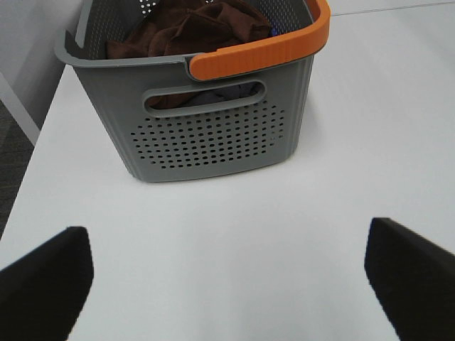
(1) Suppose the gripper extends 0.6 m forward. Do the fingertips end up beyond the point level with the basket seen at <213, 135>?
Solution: Yes.
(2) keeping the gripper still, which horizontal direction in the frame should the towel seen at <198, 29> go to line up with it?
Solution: Right.
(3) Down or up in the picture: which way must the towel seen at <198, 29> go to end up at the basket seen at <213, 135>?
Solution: Down.
